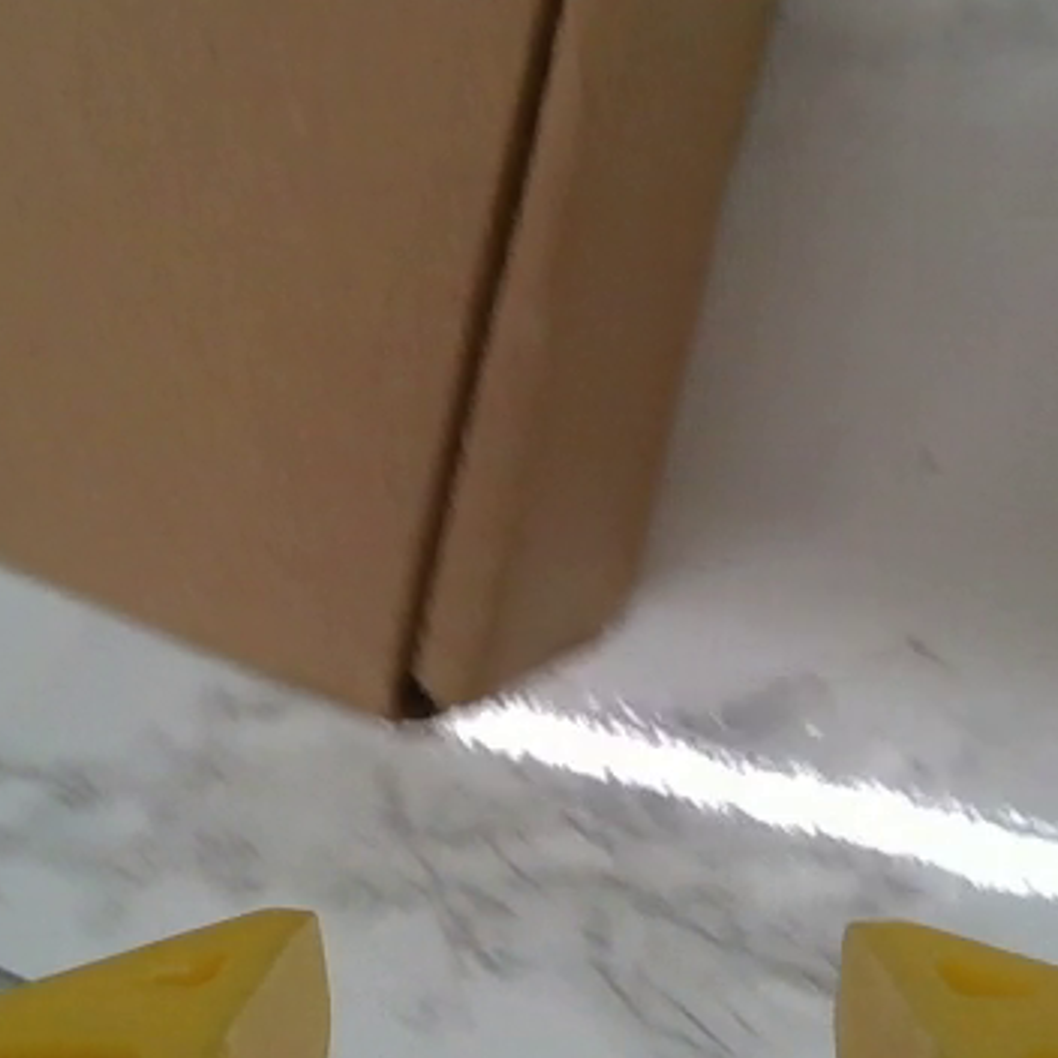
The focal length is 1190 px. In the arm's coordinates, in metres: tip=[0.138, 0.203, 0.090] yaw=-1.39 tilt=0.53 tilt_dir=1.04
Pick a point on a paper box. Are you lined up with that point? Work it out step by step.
Paper box: at (130, 208)
Going straight down, the gripper lands at: (819, 729)
Gap right in the image ≈ -0.068 m
Gap up in the image ≈ 0.067 m
Image right, in the arm's axes = (cos(yaw), sin(yaw)) = (cos(-1.39), sin(-1.39)) = (0.180, -0.984)
Image up, in the arm's axes = (-sin(yaw), cos(yaw)) = (0.984, 0.180)
Move = gap right × image right + gap up × image up = -0.068 × (0.180, -0.984) + 0.067 × (0.984, 0.180) = (0.054, 0.079) m
New position = tip + move = (0.138, 0.203) + (0.054, 0.079) = (0.192, 0.282) m
Length of the move = √(0.054² + 0.079²) = 0.096 m
Lined up (within 0.02 m)? 0.096 ≥ 0.02, so no
